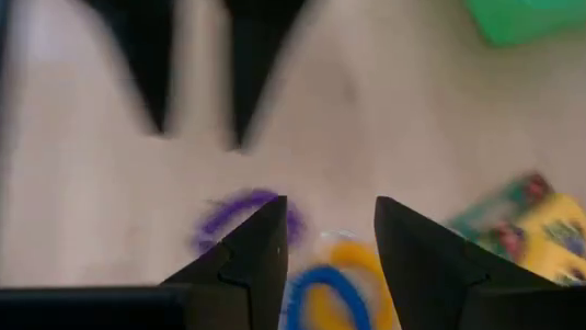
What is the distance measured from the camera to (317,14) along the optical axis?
244mm

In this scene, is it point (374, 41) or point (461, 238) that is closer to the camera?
point (461, 238)

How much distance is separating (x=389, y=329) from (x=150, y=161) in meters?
0.169

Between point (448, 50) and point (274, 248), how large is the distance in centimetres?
20.5

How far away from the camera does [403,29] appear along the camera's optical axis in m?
0.234

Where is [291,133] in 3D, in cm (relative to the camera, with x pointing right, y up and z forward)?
(-0.1, 2.0, 22.1)

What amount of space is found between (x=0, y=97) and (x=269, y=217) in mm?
267

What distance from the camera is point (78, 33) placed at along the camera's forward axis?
10.32 inches

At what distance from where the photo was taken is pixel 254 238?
3.01 inches

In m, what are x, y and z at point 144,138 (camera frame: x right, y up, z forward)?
(-0.096, 0.017, 0.231)

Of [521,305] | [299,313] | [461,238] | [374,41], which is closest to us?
[521,305]

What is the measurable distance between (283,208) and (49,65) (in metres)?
0.251

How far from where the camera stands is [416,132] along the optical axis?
213 mm

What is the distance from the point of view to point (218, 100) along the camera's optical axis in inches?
9.23

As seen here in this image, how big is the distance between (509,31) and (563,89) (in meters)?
0.050

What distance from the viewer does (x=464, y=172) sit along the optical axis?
0.202 metres

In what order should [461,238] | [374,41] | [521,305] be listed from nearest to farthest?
1. [521,305]
2. [461,238]
3. [374,41]

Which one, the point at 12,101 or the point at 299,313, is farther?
the point at 12,101

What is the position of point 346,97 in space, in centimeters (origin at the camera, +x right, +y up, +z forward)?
(3.4, 4.3, 22.4)

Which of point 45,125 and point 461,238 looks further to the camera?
point 45,125

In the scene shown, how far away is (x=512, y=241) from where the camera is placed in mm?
175

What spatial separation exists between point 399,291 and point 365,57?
0.579 feet

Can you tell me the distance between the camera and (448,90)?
218mm
